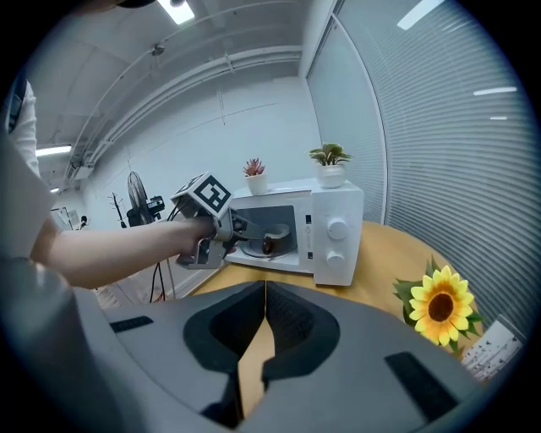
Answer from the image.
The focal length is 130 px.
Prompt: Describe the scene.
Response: In a white-walled room, a person's arm holds a gripper device with a black-and-white marker, reaching into an open white microwave. Two small potted plants sit on top of the microwave, and a sunflower is to the right. The dark jaws of another gripper fill the foreground.

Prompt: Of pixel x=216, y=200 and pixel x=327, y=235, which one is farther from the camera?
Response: Pixel x=327, y=235

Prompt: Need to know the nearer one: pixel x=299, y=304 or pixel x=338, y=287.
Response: Pixel x=299, y=304

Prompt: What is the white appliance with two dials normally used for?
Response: Heating or cooking food

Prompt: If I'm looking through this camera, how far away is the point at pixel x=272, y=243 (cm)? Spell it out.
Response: Thirty-eight centimetres

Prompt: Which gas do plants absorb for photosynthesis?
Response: Carbon dioxide

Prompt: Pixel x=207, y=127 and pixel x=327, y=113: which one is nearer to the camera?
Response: Pixel x=327, y=113

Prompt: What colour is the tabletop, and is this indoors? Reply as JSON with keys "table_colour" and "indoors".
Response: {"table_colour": "yellow-brown", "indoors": true}

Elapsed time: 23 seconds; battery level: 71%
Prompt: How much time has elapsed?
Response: 23 seconds

